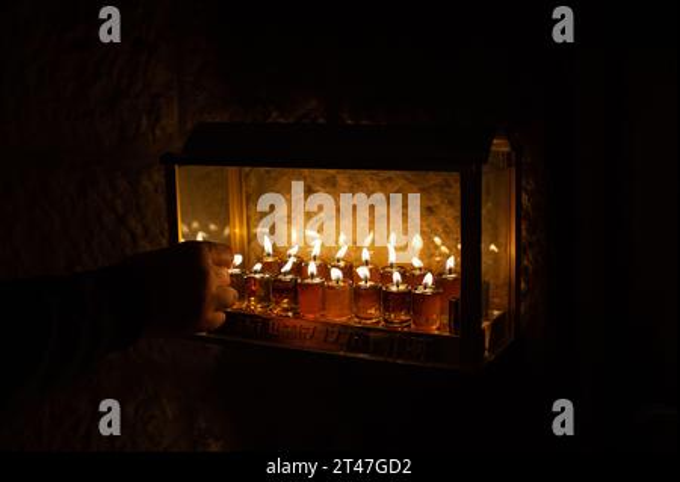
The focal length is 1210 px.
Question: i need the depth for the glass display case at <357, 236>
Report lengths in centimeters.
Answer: 145.9 centimeters

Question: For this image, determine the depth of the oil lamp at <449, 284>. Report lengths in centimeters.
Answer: 136.4 centimeters

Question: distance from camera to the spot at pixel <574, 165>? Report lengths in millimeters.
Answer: 1336 millimeters

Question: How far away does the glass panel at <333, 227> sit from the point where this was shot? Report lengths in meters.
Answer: 1.475 meters

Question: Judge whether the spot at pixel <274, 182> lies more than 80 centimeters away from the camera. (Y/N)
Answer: Y

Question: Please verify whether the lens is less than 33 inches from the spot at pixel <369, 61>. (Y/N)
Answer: N

